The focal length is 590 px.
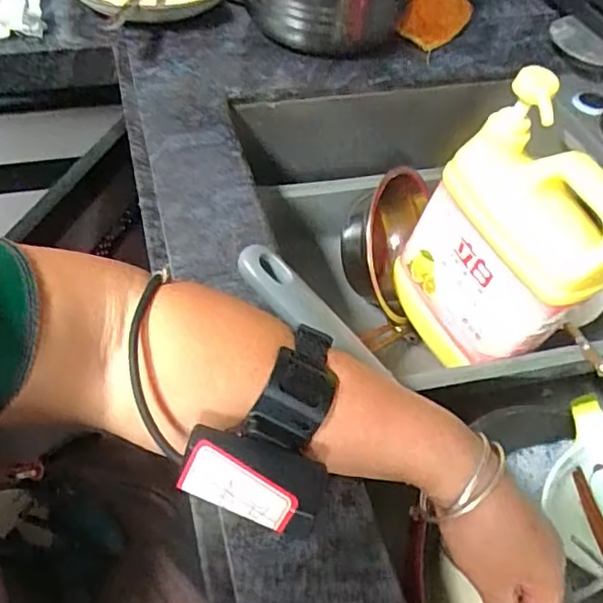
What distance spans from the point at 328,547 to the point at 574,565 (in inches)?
9.44

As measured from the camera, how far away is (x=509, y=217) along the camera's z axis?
0.46 m

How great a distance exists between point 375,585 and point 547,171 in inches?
11.95

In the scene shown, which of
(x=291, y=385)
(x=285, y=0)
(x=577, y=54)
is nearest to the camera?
(x=291, y=385)

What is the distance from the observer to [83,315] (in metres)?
0.30

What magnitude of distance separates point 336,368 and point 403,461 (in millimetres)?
60

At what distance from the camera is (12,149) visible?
2.312 feet

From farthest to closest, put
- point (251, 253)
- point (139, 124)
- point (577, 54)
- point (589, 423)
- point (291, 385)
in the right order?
point (577, 54), point (139, 124), point (589, 423), point (251, 253), point (291, 385)

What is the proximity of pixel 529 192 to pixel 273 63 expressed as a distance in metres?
0.33

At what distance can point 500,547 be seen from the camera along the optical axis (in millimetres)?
311

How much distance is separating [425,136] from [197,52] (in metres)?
0.27

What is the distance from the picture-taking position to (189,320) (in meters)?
0.31

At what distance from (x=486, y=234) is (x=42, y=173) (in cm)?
55.8

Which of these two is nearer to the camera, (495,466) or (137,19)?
(495,466)

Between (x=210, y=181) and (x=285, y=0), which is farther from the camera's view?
(x=285, y=0)

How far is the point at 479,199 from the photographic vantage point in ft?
1.55

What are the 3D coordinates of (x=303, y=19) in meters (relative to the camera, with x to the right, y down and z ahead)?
(0.001, -0.292, 0.622)

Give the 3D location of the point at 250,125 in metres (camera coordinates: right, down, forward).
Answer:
(-0.055, -0.189, 0.640)

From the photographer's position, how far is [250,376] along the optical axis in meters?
0.30

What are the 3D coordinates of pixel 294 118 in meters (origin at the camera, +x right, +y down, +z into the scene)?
(-0.008, -0.197, 0.645)

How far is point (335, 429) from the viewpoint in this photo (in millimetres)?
311

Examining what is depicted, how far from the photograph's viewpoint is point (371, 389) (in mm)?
324
